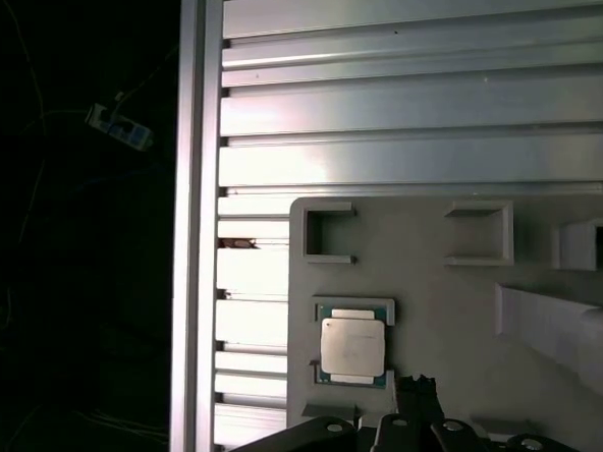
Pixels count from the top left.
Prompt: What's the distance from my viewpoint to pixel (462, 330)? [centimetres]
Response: 26.7 cm

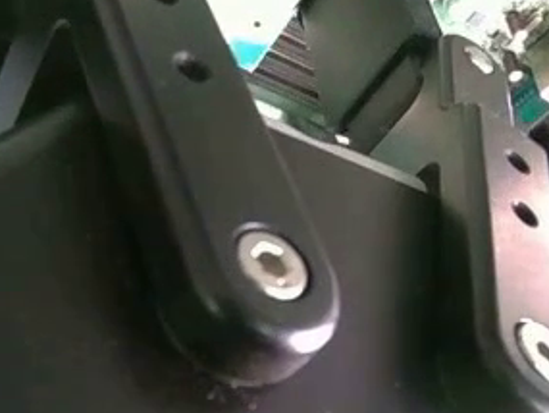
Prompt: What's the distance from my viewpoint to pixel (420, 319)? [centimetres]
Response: 9.2 cm

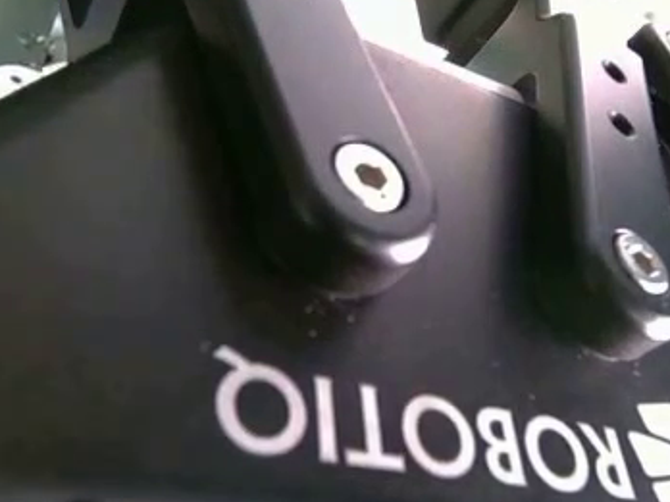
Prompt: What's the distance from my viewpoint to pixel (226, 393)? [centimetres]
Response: 6.5 cm

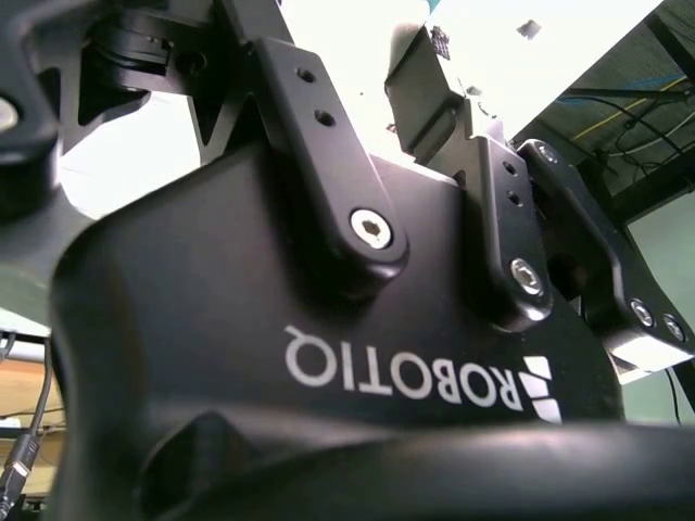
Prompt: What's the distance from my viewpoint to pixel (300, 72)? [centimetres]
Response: 9.4 cm

